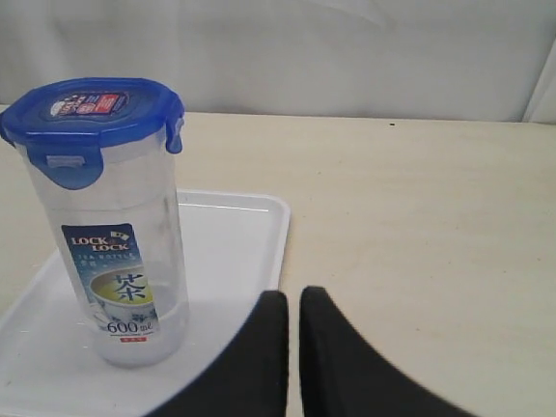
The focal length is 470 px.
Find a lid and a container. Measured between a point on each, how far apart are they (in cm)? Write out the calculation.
Lid: at (67, 120), depth ≈ 22.8 cm
Container: at (95, 137), depth ≈ 21.6 cm
Difference across the image ≈ 2.0 cm
Depth difference = 22.8 − 21.6 = 1.2 cm
Straight-line distance = √(difference across the image² + depth difference²) = √(2.0² + 1.2²) = 2.3 cm
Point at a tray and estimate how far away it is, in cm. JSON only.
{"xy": [35, 372], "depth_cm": 32.7}
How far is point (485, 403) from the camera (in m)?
0.31
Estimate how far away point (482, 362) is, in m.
0.34
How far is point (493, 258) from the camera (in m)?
0.43
